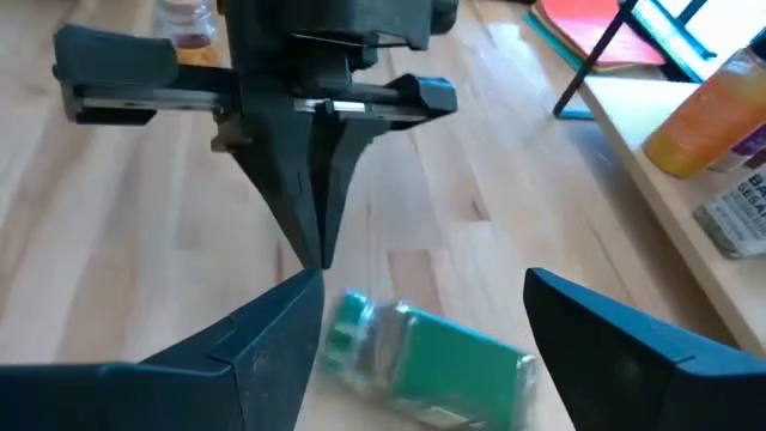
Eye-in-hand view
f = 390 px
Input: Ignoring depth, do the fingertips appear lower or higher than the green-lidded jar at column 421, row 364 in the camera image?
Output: higher
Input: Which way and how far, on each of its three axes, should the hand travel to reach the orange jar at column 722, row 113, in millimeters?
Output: right 211 mm, then up 30 mm, then forward 171 mm
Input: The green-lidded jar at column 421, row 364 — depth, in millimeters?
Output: 178 mm
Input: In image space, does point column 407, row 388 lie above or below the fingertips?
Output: below
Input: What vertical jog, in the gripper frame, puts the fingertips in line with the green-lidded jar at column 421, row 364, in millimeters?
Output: down 70 mm
